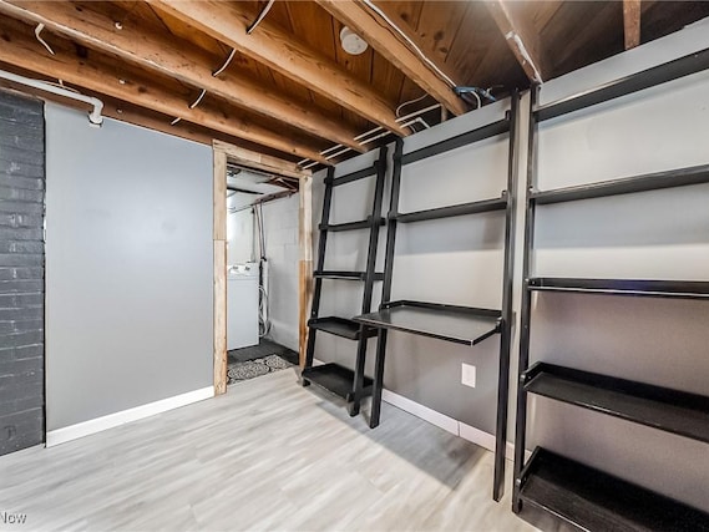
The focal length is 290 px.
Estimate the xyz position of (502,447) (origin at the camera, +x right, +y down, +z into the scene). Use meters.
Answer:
(0.77, 0.94, 1.50)

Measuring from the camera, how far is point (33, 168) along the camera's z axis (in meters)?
1.82

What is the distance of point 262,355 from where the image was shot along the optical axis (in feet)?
11.9

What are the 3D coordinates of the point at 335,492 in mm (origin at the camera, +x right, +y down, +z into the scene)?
(-96, 1182, 1508)

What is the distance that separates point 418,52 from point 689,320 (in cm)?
175

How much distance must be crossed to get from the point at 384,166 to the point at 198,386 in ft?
8.01

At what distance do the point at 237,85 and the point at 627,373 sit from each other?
2655mm

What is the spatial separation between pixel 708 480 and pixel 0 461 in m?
3.59

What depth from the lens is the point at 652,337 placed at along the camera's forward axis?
4.25 ft

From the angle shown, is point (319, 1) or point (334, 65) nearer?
point (319, 1)

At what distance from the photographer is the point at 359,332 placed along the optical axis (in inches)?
88.0

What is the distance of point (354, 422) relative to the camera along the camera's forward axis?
84.5 inches

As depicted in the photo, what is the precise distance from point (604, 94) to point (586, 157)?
0.92ft

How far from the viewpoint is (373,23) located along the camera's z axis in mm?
1320

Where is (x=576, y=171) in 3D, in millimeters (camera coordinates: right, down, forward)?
(1161, -495, 1510)

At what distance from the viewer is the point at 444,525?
1.32 meters

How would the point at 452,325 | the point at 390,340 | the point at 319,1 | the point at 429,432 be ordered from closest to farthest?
the point at 319,1
the point at 452,325
the point at 429,432
the point at 390,340

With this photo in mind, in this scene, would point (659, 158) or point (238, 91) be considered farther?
point (238, 91)

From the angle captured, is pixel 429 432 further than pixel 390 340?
No

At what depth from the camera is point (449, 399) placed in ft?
6.70

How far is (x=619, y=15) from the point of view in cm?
140

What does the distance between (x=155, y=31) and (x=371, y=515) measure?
2.69m

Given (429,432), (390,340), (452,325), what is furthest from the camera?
(390,340)
